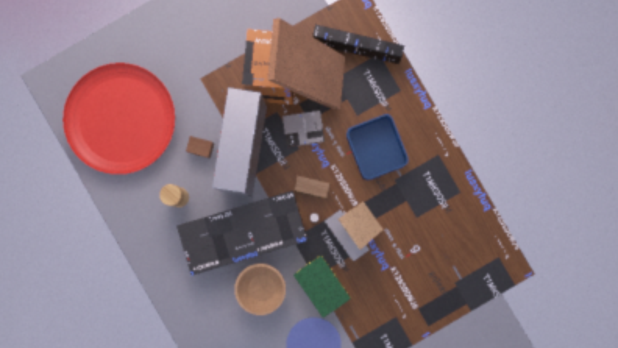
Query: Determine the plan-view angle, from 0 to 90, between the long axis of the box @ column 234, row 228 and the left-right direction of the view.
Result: 17 degrees
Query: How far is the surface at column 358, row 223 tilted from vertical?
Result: 33 degrees
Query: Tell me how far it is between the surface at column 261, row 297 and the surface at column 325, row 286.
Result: 4.6 inches
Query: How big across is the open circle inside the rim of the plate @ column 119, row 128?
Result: 7.7 inches
